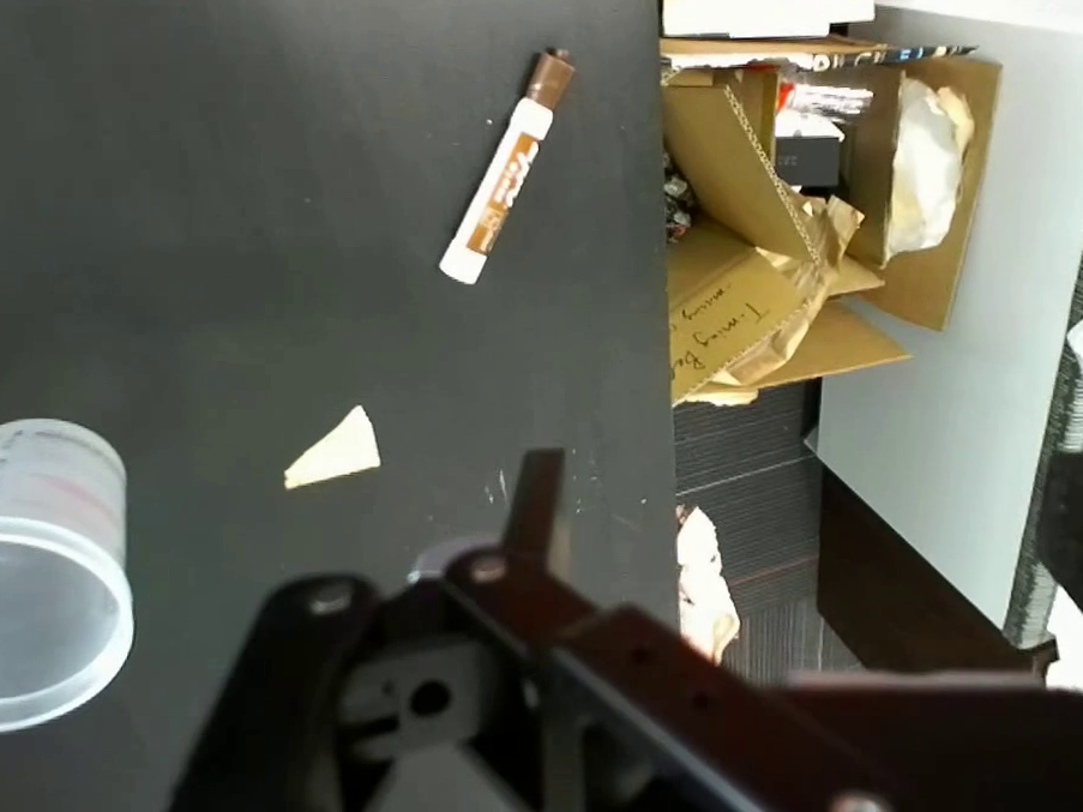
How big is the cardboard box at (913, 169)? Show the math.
Actual size ≈ 32.5 cm
Edges: (888, 311), (934, 59)
Size in the image = √((934 - 888)² + (311 - 59)²) = 256 px
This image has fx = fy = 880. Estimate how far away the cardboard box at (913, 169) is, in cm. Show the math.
Depth = focal length × actual size / size in the image = 880 × 32.5 / 256 = 111.7 cm
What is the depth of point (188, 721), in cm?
51.3
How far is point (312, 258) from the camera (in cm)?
42.1
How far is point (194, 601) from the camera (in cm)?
48.1
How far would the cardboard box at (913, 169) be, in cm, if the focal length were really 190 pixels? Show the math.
Depth = focal length × actual size / size in the image = 190 × 32.5 / 256 = 24.1 cm
